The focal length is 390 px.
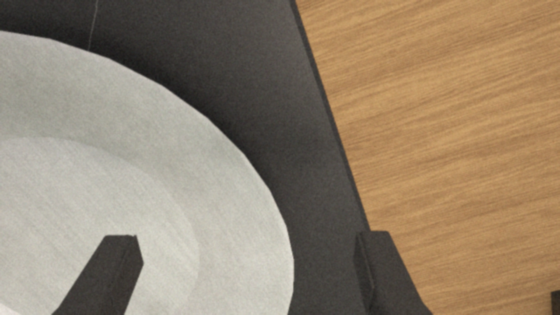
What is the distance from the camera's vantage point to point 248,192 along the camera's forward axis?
153mm

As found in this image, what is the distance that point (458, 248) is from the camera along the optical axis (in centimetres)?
121.1

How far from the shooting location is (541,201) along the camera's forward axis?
1124mm

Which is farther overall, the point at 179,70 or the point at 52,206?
the point at 52,206

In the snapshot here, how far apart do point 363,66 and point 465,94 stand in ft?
0.888

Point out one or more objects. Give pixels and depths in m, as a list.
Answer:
- plate (131,178): 0.167 m

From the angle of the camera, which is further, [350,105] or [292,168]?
[350,105]

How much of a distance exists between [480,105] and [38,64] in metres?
1.045

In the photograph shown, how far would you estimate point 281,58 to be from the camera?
147mm

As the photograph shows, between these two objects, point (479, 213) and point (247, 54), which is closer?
point (247, 54)

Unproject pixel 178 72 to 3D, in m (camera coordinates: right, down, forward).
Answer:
(-0.039, -0.033, 0.150)

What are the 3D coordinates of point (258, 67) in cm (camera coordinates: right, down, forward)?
(-0.8, -3.4, 14.9)

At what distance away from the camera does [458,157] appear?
3.472ft

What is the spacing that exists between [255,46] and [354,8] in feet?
2.661

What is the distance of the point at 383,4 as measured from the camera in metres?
0.874

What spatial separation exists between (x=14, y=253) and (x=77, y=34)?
115 millimetres

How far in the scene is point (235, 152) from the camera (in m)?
0.142

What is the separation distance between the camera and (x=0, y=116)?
14.9cm
